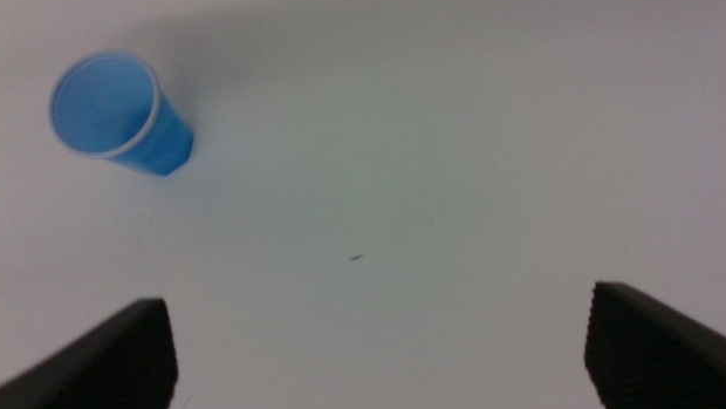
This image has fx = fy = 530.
Question: Straight-line distance, the spot at (x=334, y=123) to the spot at (x=97, y=302)?
1: 0.43 m
2: 0.21 m
3: 0.10 m
4: 0.05 m
Answer: 2

Question: What's the camera's distance to the spot at (x=675, y=294)?
1: 0.63 m
2: 0.33 m
Answer: 2

Question: Say how far the spot at (x=322, y=91) is from the spot at (x=42, y=195).
1: 1.53 m
2: 0.80 m
3: 0.42 m
4: 0.22 m
Answer: 4

Question: What distance separates the spot at (x=322, y=91) from the camera?
1: 0.19 m
2: 0.27 m
3: 0.38 m
4: 0.54 m
Answer: 3

Question: Is the separation between the spot at (x=42, y=195) and the camera under 0.85 m?
1: No
2: Yes
Answer: 2

Question: Can you tell how far the spot at (x=317, y=151) is from the camera?
1: 0.37 m
2: 1.60 m
3: 3.32 m
4: 0.77 m
Answer: 1

Question: What's the camera depth reading for the spot at (x=97, y=302)?
1: 0.36 m
2: 0.72 m
Answer: 1

